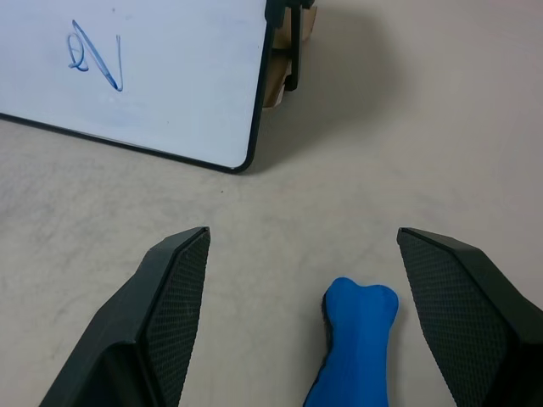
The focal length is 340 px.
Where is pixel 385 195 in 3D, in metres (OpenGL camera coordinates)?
(0.080, 0.005, -0.224)

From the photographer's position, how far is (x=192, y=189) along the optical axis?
0.208 metres

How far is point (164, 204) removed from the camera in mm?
199

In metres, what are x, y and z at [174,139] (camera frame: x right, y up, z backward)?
(-0.058, 0.040, -0.209)

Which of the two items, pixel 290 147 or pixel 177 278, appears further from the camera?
pixel 290 147

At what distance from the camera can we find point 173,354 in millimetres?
70

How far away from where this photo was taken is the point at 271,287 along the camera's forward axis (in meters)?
0.177

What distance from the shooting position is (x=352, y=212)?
0.213 metres

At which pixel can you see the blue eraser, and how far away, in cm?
[356, 348], 15.3 cm

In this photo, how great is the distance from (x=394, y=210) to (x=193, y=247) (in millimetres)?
167

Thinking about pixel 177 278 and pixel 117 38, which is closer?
pixel 177 278

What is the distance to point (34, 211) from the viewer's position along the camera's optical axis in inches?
7.31

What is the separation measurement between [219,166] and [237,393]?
0.130 m

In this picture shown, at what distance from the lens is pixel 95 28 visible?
18.2cm

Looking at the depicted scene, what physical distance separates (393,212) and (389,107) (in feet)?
0.363

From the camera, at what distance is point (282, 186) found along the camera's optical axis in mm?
218
